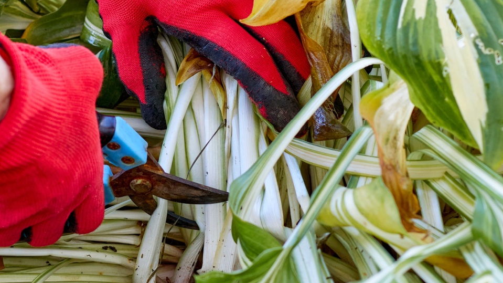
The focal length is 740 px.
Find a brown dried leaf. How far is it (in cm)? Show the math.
Location: (318, 80)
Edges: (298, 14), (331, 138)
Span in the image = √((331 − 298)² + (138 − 14)²) = 128 px
True span ≈ 8.0 cm
Depth = focal length × true span ÷ span in the image = 740 × 8.0 ÷ 128 = 46.2 cm
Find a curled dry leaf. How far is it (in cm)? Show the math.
Location: (391, 143)
Edges: (391, 73), (409, 231)
Span in the image = √((409 − 391)² + (231 − 73)²) = 159 px
True span ≈ 7.8 cm
Depth = focal length × true span ÷ span in the image = 740 × 7.8 ÷ 159 = 36.3 cm
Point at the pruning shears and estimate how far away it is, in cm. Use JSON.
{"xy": [124, 175], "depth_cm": 44.9}
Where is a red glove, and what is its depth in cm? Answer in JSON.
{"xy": [27, 153], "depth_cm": 36.9}
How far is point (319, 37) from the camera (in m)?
0.476
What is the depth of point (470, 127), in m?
0.337
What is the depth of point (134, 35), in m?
0.507
